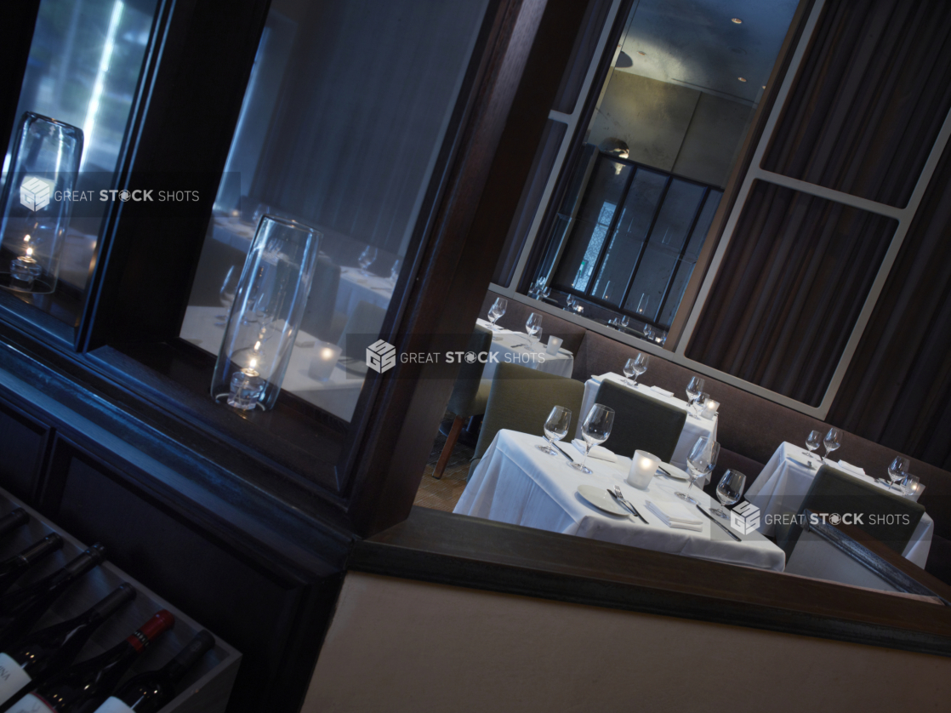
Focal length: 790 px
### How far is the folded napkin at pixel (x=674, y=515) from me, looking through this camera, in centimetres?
234.8 cm

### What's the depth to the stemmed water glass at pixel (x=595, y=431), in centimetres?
244.0 cm

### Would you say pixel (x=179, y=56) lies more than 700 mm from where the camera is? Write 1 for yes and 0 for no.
1

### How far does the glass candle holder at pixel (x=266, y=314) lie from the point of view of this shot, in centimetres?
128.1 cm

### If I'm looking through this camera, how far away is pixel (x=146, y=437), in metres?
1.311 m

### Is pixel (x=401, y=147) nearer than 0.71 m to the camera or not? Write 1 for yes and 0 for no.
0

